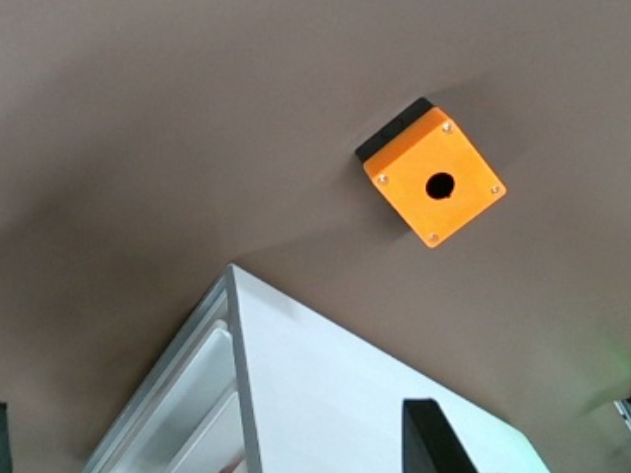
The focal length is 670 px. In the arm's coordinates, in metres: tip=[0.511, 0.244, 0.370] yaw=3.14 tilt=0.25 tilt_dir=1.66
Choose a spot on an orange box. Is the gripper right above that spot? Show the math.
Orange box: at (421, 159)
Where the gripper would land: (219, 75)
Gap right in the picture ≈ 0.143 m
Gap up in the picture ≈ -0.051 m
Picture right, in the arm's axes = (cos(yaw), sin(yaw)) = (cos(3.14), sin(3.14)) = (-1.000, 0.002)
Picture up, in the arm's axes = (-sin(yaw), cos(yaw)) = (-0.002, -1.000)
Move = gap right × picture right + gap up × picture up = 0.143 × (-1.000, 0.002) + (-0.051) × (-0.002, -1.000) = (-0.143, 0.051) m
Target = tip + move = (0.511, 0.244) + (-0.143, 0.051) = (0.368, 0.295) m
Distance to move = √((-0.143)² + 0.051²) = 0.152 m
Lined up (within 0.02 m)? 0.152 ≥ 0.02, so no
